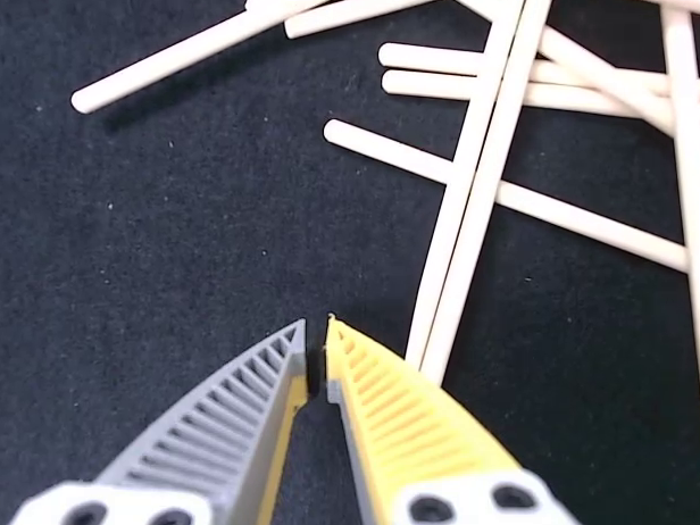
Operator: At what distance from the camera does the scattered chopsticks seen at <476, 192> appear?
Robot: 5.1 inches
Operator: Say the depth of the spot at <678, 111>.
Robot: 4.9 inches
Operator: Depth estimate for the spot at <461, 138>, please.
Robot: 5.2 inches
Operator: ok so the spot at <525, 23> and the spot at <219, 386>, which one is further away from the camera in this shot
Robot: the spot at <525, 23>
